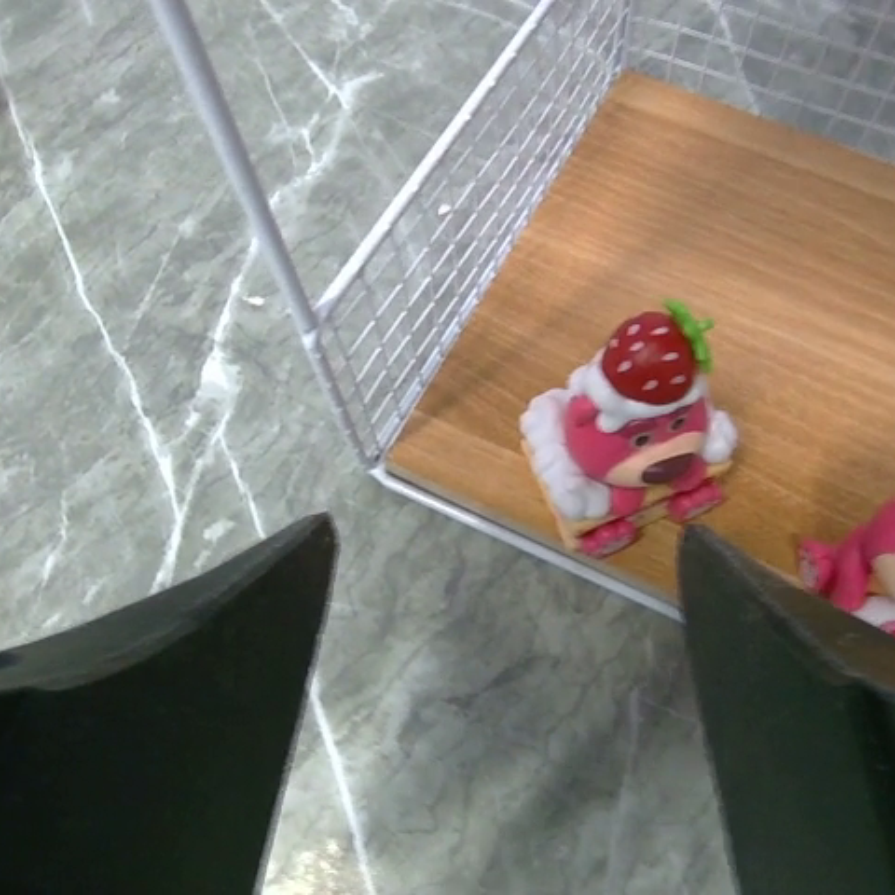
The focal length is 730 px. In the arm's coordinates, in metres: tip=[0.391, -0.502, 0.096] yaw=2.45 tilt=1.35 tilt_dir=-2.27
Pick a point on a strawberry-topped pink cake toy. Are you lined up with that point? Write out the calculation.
Strawberry-topped pink cake toy: at (629, 446)
Where the gripper would land, going straight down: (504, 624)
Offset right in the image ≈ 0.029 m
Offset up in the image ≈ 0.028 m
Image right, in the arm's axes = (cos(yaw), sin(yaw)) = (cos(2.45), sin(2.45)) = (-0.770, 0.638)
Image up, in the arm's axes = (-sin(yaw), cos(yaw)) = (-0.638, -0.770)
Move = offset right * image right + offset up * image up = 0.029 * (-0.770, 0.638) + 0.028 * (-0.638, -0.770) = (-0.040, -0.003) m
Goal = tip + move = (0.391, -0.502) + (-0.040, -0.003) = (0.351, -0.505) m
Distance to move = sqrt((-0.040)^2 + (-0.003)^2) = 0.040 m
Lined up (within 0.02 m)? 0.040 >= 0.02, so no
